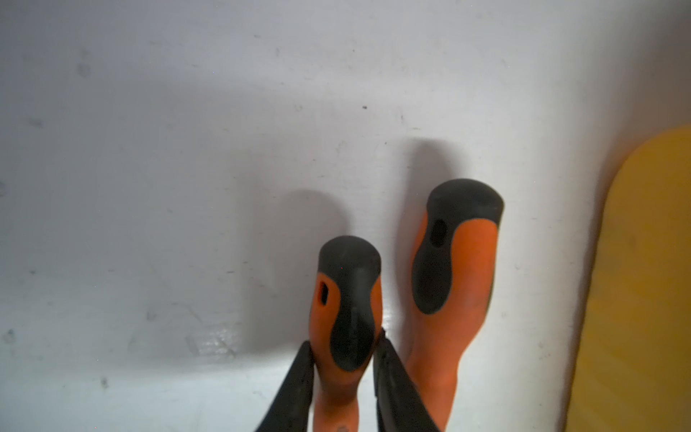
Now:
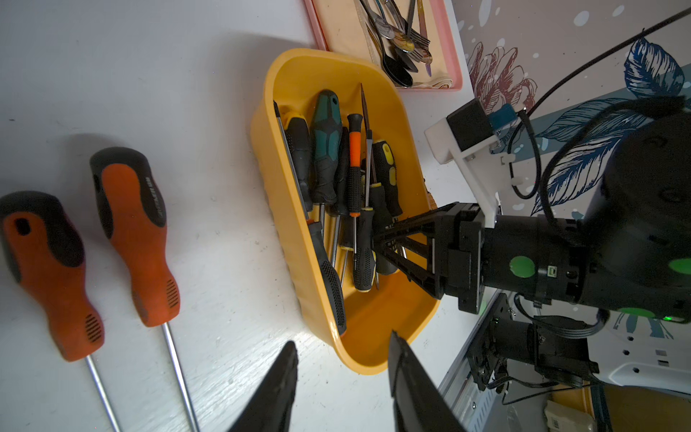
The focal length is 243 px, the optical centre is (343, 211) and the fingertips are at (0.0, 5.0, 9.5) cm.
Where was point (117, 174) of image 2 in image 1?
[477, 235]
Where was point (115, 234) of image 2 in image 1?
[435, 314]
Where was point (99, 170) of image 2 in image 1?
[456, 218]
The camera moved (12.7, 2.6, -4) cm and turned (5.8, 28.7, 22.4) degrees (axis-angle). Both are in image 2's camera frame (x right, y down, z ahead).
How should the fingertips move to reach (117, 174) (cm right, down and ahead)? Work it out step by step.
In image 1: (477, 235)
Lens distortion: small
With the camera's turn undone = (477, 235) rotated by (-5.8, -28.7, -22.4) degrees = (350, 231)
Shift in x = 350 - 117 = 233 px
Pixels from centre = 350 - 343 = 7 px
Depth = (focal length × move right - pixels from centre × move ahead) / shift = (243 × 12.7 - 7 × (-4)) / 233 = (3086.1 - (-28)) / 233 = 3114.1 / 233 = 13.4 cm
Right of the camera ≈ -12.6 cm
Down from the camera ≈ -1.9 cm
From the fingertips = (right, down, depth) - fingertips = (-12.6, -1.9, 13.4) - (0.0, 5.0, 9.5) = (-12.6, -6.9, 3.9) cm
Would closing now pinch that exact spot? no
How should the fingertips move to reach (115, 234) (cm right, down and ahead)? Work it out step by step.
In image 1: (435, 314)
Lens distortion: small
With the camera's turn undone = (435, 314) rotated by (-5.8, -28.7, -22.4) degrees = (348, 315)
Shift in x = 348 - 115 = 233 px
Pixels from centre = 348 - 343 = 5 px
Depth = (focal length × move right - pixels from centre × move ahead) / shift = (243 × 12.7 - 5 × (-4)) / 233 = (3086.1 - (-20)) / 233 = 3106.1 / 233 = 13.3 cm
Right of the camera = (x - centre x) × depth / focal length = (115 - 343) × 13.3 / 243 = -12.5 cm
Down from the camera = (y - centre y) × depth / focal length = (234 - 211) × 13.3 / 243 = 1.3 cm
From the fingertips = (right, down, depth) - fingertips = (-12.5, 1.3, 13.3) - (0.0, 5.0, 9.5) = (-12.5, -3.7, 3.8) cm
Would closing now pinch that exact spot? no
